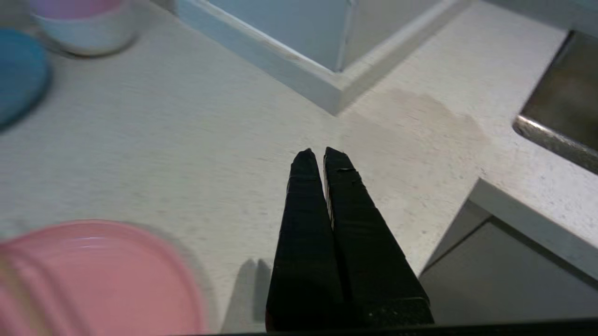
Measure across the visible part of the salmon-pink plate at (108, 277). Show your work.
Physical span ~ 12.9 cm
Edges: (21, 279), (191, 276)
Span in pixels = sqrt((191 - 21)**2 + (279 - 276)**2) = 170 px
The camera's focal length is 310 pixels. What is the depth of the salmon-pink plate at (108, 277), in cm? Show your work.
Depth = focal length * physical span / span in pixels = 310 * 12.9 / 170 = 23.5 cm
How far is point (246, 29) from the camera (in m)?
0.408
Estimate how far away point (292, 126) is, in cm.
35.7
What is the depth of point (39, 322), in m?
0.220
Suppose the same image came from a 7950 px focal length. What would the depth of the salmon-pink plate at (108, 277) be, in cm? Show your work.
Depth = focal length * physical span / span in pixels = 7950 * 12.9 / 170 = 603.3 cm
